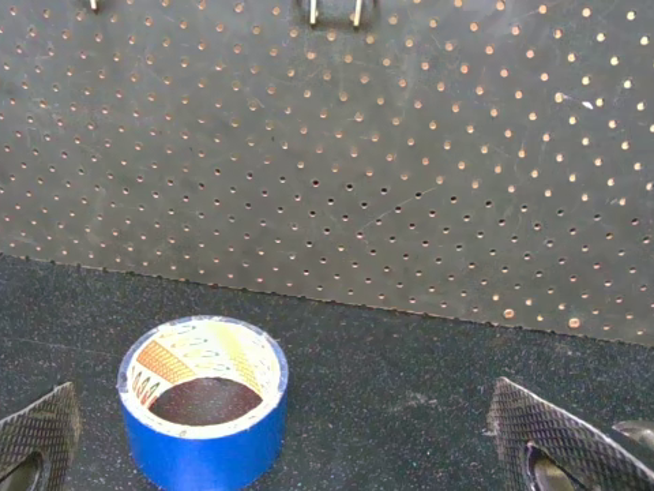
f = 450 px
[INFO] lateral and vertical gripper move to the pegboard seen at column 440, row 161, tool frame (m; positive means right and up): (0.107, -0.022)
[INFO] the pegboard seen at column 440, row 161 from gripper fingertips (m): 0.264
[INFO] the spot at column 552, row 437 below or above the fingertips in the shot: below
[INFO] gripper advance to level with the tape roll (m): 0.148
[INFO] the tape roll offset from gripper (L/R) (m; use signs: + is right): -0.057
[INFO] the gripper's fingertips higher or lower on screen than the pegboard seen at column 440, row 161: lower
